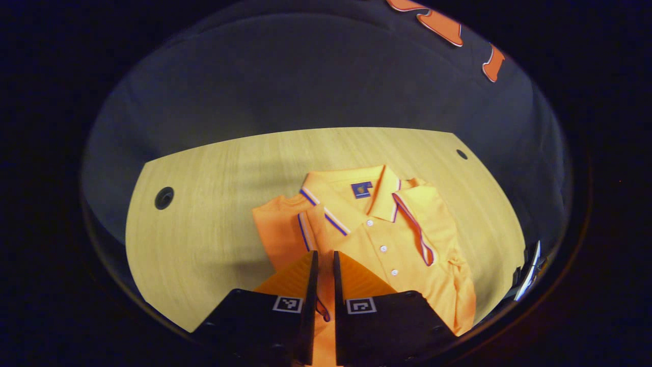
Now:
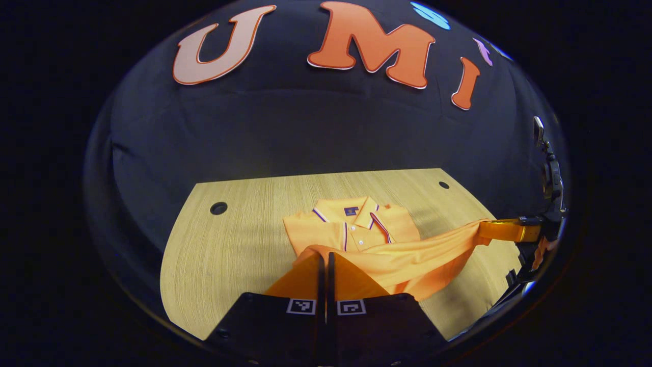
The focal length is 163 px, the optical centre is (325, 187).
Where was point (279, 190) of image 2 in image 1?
[247, 157]
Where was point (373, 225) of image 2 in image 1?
[397, 215]
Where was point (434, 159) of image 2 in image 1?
[451, 123]
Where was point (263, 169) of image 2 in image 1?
[223, 128]
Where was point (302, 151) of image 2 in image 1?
[281, 94]
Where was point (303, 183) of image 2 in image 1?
[284, 144]
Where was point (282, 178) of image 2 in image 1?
[253, 137]
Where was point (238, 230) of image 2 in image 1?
[189, 233]
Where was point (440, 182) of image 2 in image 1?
[457, 150]
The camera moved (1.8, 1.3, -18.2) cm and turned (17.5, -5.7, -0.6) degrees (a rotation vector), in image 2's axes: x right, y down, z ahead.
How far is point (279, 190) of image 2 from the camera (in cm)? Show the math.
Same point in image 1: (247, 157)
Lens distortion: too large to triangulate
Depth ≈ 49.1 cm
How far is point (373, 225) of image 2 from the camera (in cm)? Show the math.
Same point in image 1: (397, 215)
Lens distortion: too large to triangulate
Depth ≈ 38.7 cm
